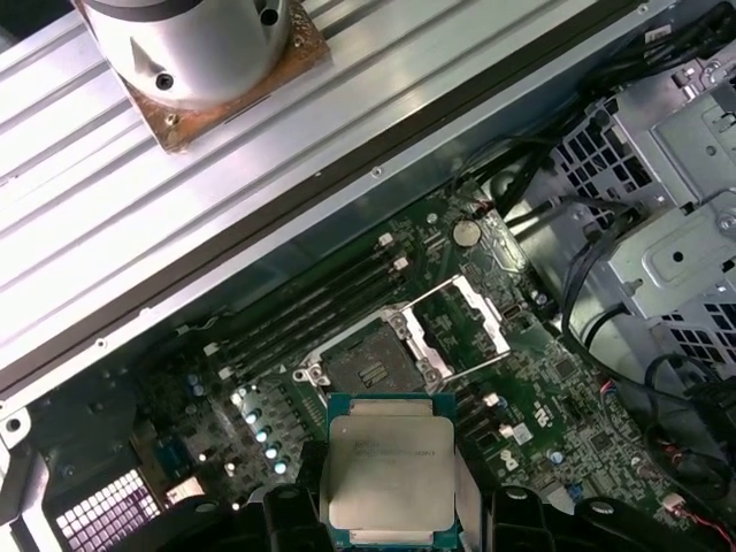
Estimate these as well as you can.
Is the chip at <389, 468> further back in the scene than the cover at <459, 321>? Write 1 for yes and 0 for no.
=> 0
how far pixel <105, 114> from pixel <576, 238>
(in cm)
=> 39.7
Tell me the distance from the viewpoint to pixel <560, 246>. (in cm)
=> 35.5
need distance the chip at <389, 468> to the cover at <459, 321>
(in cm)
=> 19.8
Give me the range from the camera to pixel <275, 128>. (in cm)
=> 37.2
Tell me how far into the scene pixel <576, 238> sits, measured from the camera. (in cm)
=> 35.5
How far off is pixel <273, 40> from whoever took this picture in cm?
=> 34.6
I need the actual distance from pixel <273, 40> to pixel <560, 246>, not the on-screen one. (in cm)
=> 27.2
